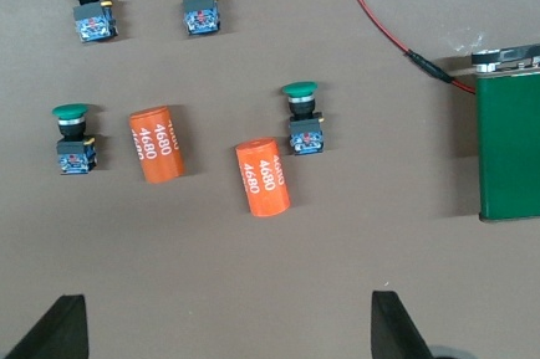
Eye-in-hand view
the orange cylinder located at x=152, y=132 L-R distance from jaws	left: 4.4 inches
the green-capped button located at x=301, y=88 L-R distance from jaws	right: 2.1 inches
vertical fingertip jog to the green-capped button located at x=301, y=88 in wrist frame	up: 2.6 inches
